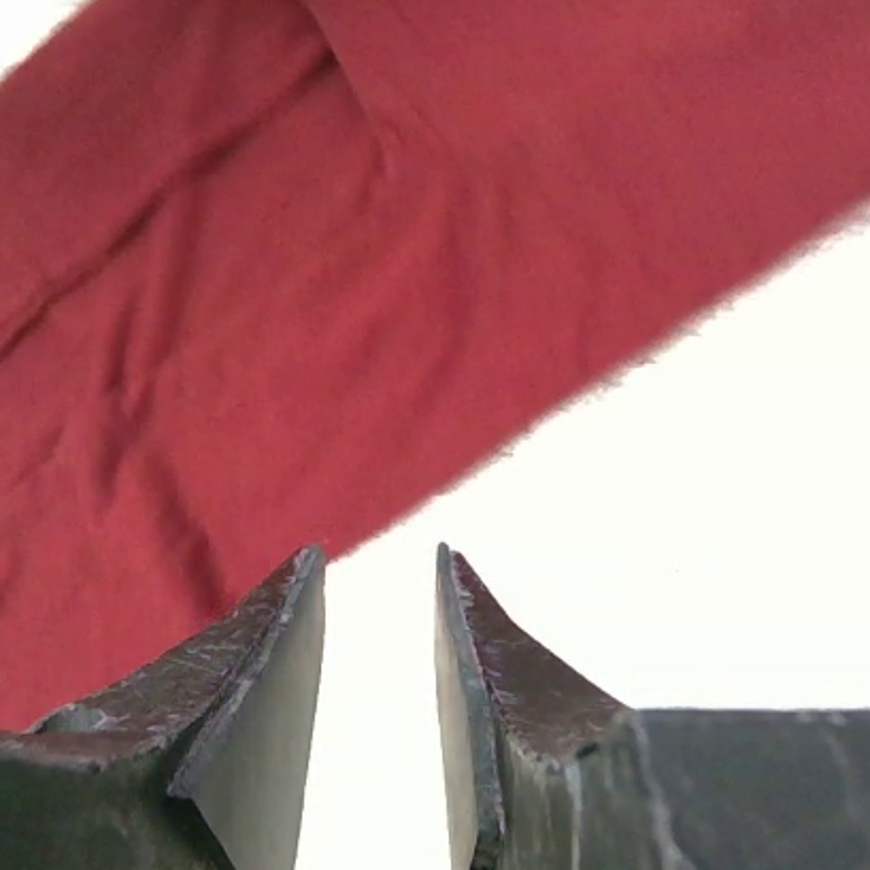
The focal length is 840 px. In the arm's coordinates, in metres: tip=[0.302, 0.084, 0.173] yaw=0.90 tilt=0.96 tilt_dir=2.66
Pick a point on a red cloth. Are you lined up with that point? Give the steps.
Red cloth: pixel (296, 226)
Where the gripper would land, going straight down: (511, 542)
Gap right in the picture ≈ -0.085 m
Gap up in the picture ≈ 0.124 m
Picture right, in the arm's axes = (cos(yaw), sin(yaw)) = (cos(0.90), sin(0.90)) = (0.622, 0.783)
Picture up, in the arm's axes = (-sin(yaw), cos(yaw)) = (-0.783, 0.622)
Move = gap right × picture right + gap up × picture up = -0.085 × (0.622, 0.783) + 0.124 × (-0.783, 0.622) = (-0.150, 0.011) m
New position = tip + move = (0.302, 0.084) + (-0.150, 0.011) = (0.152, 0.095) m
Length of the move = √((-0.150)² + 0.011²) = 0.150 m
Lined up (within 0.02 m)? 0.150 ≥ 0.02, so no
